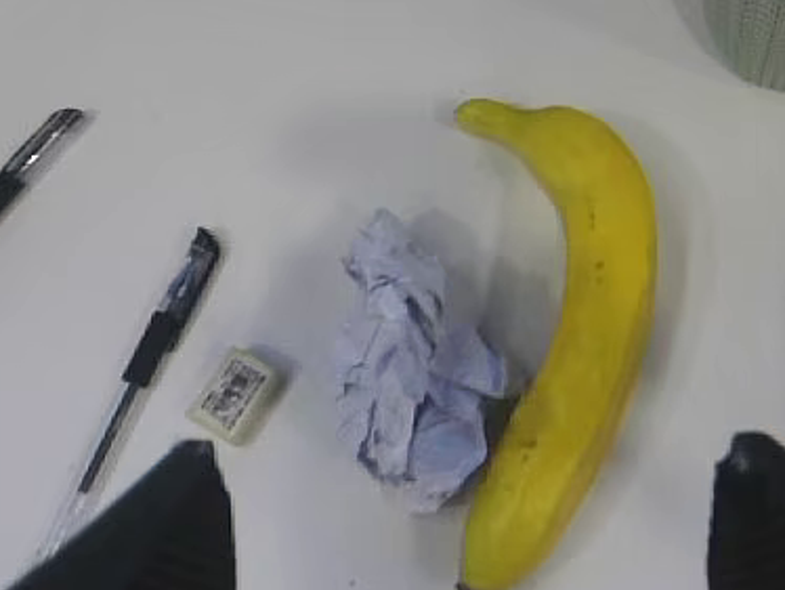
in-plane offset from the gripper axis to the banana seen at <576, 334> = 2 inches to the right, then 4 inches down
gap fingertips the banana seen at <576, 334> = 10 inches
